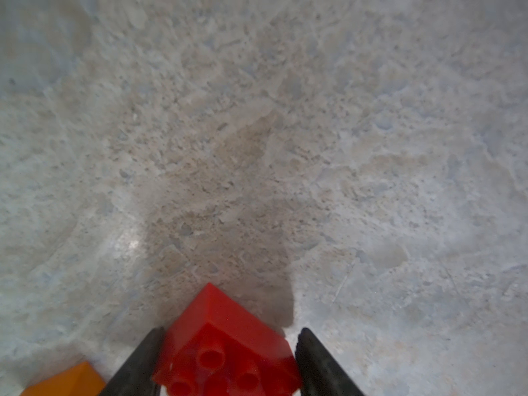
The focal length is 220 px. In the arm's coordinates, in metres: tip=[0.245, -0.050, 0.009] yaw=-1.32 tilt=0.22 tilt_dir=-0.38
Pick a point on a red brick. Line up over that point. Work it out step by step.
Red brick: at (218, 322)
Going straight down, the gripper lands at: (231, 335)
Offset right in the picture ≈ -0.006 m
Offset up in the picture ≈ 0.023 m
Picture right, in the arm's axes = (cos(yaw), sin(yaw)) = (cos(-1.32), sin(-1.32)) = (0.248, -0.969)
Picture up, in the arm's axes = (-sin(yaw), cos(yaw)) = (0.969, 0.248)
Move = offset right × picture right + offset up × picture up = -0.006 × (0.248, -0.969) + 0.023 × (0.969, 0.248) = (0.021, 0.012) m
Target = tip + move = (0.245, -0.050) + (0.021, 0.012) = (0.266, -0.038) m
Length of the move = √(0.021² + 0.012²) = 0.024 m
Lined up before the move (within 0.02 m)? 0.024 ≥ 0.02, so no
